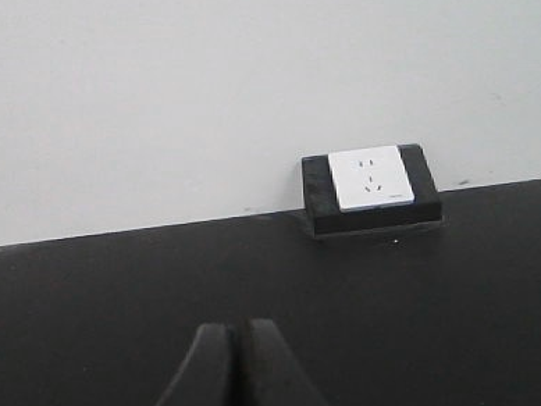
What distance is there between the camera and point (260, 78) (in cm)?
81.5

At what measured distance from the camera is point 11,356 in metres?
0.607

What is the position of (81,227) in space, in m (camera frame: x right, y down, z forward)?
(-0.240, 0.031, 0.859)

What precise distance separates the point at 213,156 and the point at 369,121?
0.196m

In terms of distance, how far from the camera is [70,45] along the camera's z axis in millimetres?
779

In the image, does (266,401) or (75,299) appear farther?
(75,299)

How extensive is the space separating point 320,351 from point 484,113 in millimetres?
429

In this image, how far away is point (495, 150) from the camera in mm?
875

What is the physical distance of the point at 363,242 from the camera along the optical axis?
2.501 ft

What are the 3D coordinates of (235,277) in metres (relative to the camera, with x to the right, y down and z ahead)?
(-0.036, 0.078, 0.714)

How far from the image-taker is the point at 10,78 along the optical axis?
30.90 inches

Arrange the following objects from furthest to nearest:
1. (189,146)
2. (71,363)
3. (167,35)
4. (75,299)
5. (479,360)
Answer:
1. (189,146)
2. (167,35)
3. (75,299)
4. (71,363)
5. (479,360)

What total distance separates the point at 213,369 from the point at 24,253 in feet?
2.566

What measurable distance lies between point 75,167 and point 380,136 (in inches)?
14.85

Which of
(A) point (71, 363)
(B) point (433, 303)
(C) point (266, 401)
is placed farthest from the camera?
(B) point (433, 303)

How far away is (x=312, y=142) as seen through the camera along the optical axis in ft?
2.785

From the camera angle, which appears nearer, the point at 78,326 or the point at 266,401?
the point at 266,401

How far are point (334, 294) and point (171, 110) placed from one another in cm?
31.2

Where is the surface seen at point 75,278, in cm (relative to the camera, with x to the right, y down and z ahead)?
(-21.4, 8.3, 74.5)

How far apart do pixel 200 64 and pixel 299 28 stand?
122mm

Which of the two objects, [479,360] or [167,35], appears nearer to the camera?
[479,360]

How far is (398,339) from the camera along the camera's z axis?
576 mm

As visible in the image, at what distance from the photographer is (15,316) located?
2.223 ft
